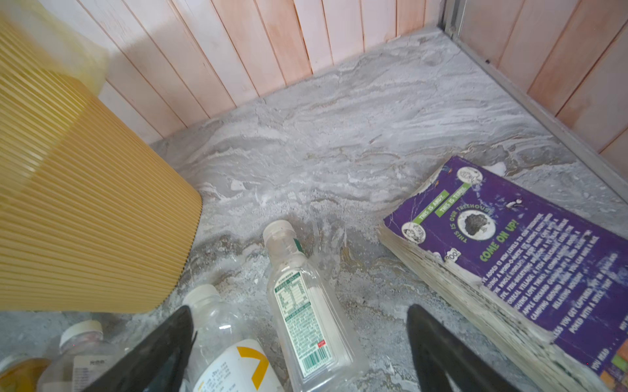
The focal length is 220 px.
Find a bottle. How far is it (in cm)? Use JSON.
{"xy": [323, 353], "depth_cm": 16.6}
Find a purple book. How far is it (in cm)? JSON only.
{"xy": [546, 259], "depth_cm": 18.0}
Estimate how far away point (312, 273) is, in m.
0.210
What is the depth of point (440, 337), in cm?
7.6
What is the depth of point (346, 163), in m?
0.327
